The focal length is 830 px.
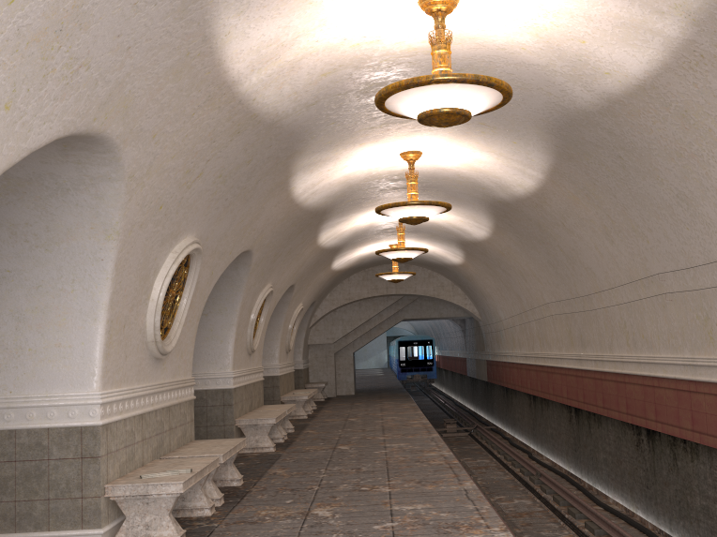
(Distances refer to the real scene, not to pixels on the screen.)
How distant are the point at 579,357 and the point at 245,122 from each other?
8.53 metres

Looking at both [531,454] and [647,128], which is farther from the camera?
[531,454]

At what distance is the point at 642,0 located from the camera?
550cm

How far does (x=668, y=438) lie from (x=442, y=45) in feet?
20.6

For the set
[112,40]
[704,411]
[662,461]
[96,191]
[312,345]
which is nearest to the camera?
[112,40]

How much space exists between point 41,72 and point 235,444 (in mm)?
5622

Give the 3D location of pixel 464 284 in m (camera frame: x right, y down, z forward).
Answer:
(3.03, 0.46, 23.76)

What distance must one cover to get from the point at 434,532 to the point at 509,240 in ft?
29.6

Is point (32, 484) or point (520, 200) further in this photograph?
point (520, 200)

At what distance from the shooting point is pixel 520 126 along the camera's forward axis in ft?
29.5

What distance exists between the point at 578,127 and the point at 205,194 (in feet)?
12.2

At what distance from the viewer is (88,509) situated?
6.47 meters

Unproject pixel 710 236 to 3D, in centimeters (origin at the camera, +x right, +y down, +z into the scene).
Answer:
(330, -30, 762)

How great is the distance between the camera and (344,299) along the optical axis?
82.6ft

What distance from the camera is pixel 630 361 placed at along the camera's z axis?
11.0 metres

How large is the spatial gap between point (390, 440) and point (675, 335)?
17.9 ft

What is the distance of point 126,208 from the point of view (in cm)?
623

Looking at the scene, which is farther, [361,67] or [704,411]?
[704,411]

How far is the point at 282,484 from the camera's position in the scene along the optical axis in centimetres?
932

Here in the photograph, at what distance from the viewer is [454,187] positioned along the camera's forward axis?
12977 mm

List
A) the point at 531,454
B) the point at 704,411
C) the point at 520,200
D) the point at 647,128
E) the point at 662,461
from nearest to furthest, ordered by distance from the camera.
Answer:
the point at 647,128 < the point at 704,411 < the point at 662,461 < the point at 520,200 < the point at 531,454

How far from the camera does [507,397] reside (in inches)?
888

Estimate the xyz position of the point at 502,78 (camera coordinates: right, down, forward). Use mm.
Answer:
(1350, -1785, 7738)
